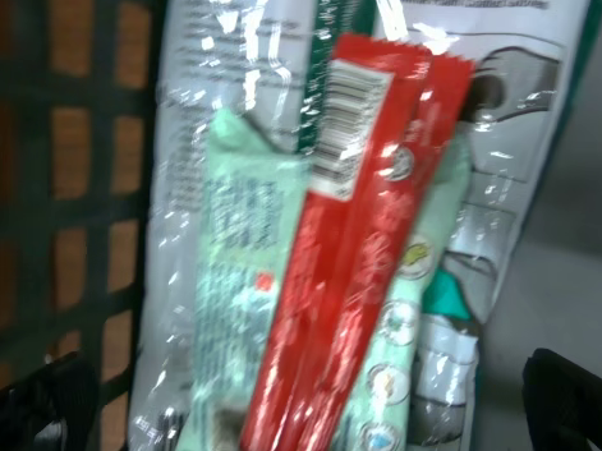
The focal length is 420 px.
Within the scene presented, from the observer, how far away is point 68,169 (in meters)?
0.125

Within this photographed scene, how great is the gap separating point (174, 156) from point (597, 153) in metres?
0.140

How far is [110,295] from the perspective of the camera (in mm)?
150

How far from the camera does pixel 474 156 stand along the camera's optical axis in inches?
4.69

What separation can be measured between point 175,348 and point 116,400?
0.033 metres

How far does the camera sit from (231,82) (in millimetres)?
141

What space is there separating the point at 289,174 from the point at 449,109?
50 millimetres

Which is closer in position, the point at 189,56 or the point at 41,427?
the point at 41,427

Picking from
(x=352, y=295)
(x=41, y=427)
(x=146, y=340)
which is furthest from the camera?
(x=146, y=340)

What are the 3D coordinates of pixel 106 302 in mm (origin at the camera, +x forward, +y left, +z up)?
(149, 69, -27)

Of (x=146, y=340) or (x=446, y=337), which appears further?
(x=146, y=340)

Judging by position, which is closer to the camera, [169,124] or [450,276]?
[450,276]

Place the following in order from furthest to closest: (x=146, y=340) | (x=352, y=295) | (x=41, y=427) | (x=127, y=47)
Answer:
(x=146, y=340)
(x=127, y=47)
(x=352, y=295)
(x=41, y=427)

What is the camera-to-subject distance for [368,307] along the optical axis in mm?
111

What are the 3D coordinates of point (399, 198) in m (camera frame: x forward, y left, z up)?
(0.103, -0.025, 0.007)

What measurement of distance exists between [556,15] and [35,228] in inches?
6.21

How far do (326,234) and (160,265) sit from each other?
3.01 inches

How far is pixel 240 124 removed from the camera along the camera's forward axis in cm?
14.0

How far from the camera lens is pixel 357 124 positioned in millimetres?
102

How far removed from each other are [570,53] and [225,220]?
0.112 m

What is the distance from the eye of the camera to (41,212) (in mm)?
121

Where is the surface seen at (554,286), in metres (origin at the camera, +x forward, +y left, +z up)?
(0.135, -0.085, -0.021)

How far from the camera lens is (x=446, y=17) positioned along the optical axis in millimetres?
120
